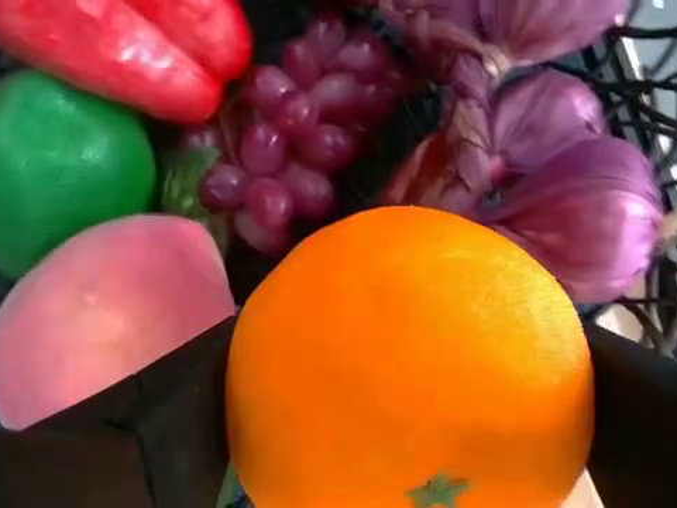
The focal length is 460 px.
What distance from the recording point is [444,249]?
80 millimetres

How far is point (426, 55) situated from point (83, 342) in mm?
153

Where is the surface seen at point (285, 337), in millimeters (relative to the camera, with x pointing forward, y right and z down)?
(78, -9, 14)

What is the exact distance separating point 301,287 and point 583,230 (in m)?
0.091

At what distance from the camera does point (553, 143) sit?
0.151 meters

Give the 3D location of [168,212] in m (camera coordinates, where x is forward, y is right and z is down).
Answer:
(0.182, -0.067, -0.016)

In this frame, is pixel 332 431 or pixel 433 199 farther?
pixel 433 199

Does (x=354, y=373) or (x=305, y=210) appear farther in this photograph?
(x=305, y=210)

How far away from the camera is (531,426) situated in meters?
0.072

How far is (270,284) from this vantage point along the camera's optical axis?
8.6 cm

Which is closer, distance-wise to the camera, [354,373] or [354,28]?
[354,373]

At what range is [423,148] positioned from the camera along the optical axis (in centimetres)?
18.9

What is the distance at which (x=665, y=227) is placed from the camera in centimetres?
12.8

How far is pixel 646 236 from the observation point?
0.407 feet

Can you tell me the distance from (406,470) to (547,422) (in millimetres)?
24

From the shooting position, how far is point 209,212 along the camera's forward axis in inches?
7.09

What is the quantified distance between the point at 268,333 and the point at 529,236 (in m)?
0.092

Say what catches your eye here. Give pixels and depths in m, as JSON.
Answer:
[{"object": "pink fruit", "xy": [93, 332], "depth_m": 0.126}]
